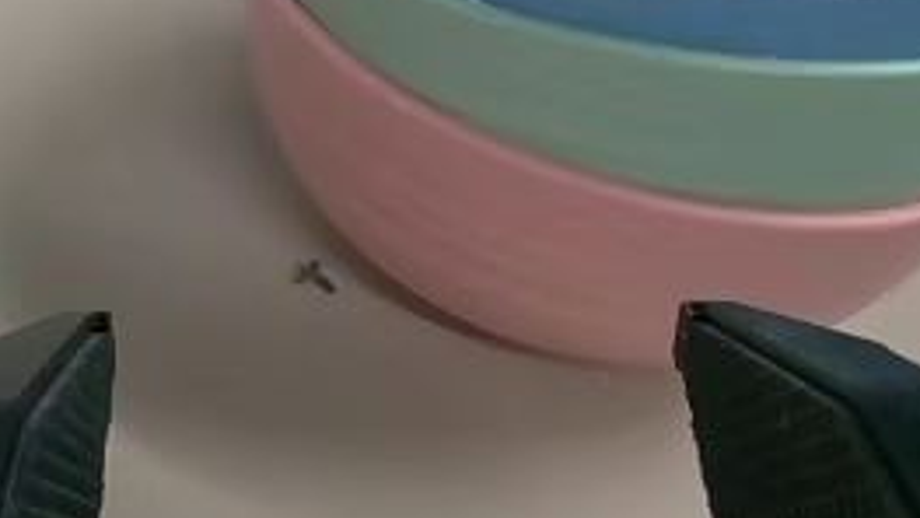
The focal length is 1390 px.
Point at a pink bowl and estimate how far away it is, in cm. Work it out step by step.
Position in the image: (557, 260)
Endpoints: (259, 88), (912, 274)
Apparent span = sqrt((912 - 259)^2 + (274 - 88)^2) = 679 px
Real span: about 10.0 cm
Distance = focal length * real span / apparent span = 1390 * 10.0 / 679 = 20.5 cm
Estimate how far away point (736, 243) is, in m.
0.183
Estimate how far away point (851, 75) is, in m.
0.168
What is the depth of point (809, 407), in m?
0.079
